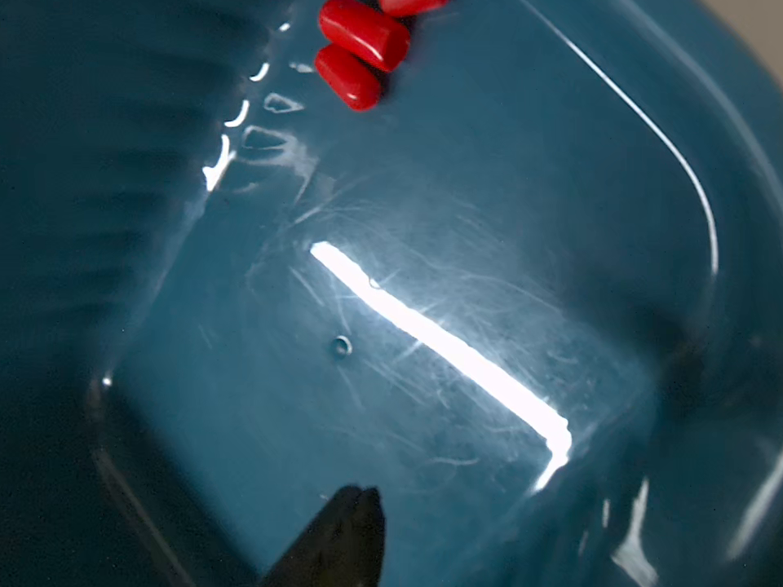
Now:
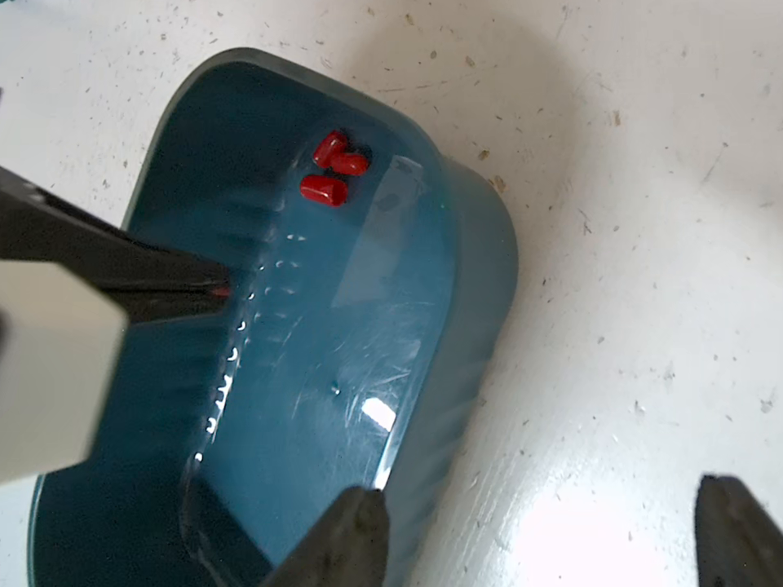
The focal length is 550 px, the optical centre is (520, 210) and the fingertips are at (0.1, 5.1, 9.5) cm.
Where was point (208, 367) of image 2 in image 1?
[131, 244]
